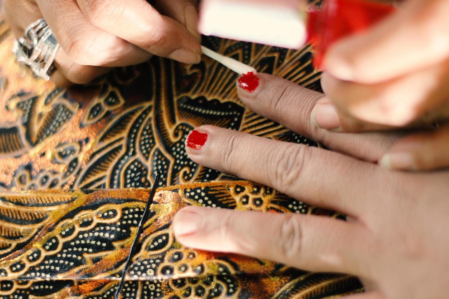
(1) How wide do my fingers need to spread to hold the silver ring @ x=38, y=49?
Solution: 23 mm
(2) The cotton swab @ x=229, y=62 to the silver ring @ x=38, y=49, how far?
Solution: 80 mm
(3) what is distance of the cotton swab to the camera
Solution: 164 mm
